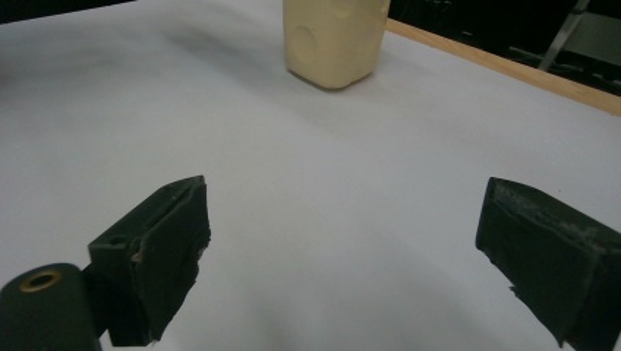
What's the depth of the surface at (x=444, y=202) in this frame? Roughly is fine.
about 9 in
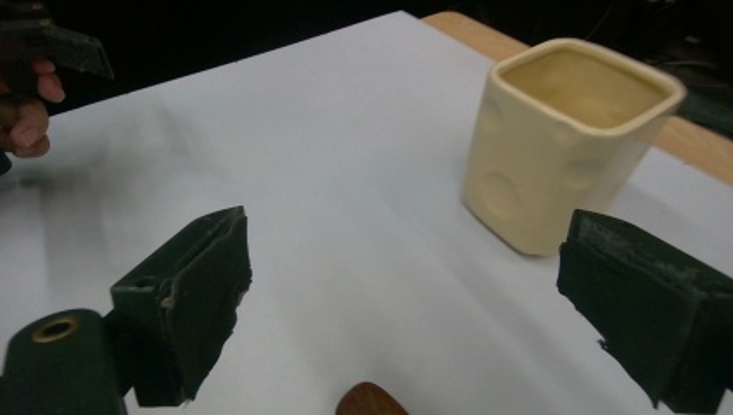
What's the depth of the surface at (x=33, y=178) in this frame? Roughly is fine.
about 13 in
